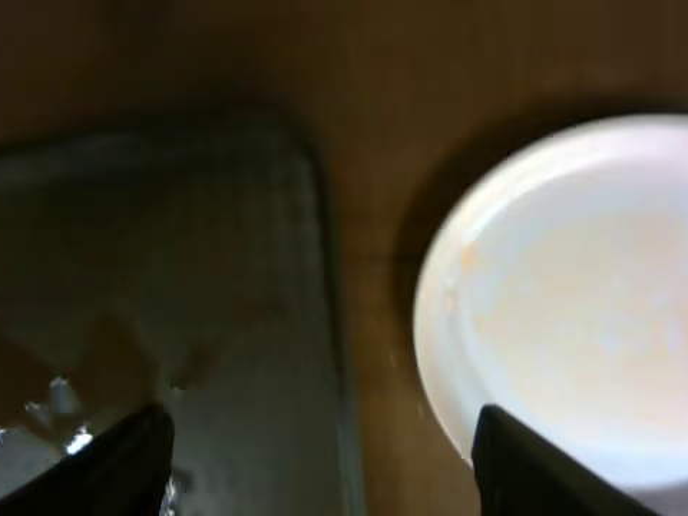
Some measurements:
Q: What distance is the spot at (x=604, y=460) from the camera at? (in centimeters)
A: 23.1 centimeters
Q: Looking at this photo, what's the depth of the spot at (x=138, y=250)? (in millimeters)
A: 295 millimeters
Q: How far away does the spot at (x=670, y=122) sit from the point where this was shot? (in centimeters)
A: 20.6 centimeters
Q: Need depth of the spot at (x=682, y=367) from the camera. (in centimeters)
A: 22.1 centimeters
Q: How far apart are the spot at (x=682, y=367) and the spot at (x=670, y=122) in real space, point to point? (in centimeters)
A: 11.1 centimeters
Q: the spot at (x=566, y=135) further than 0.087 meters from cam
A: Yes
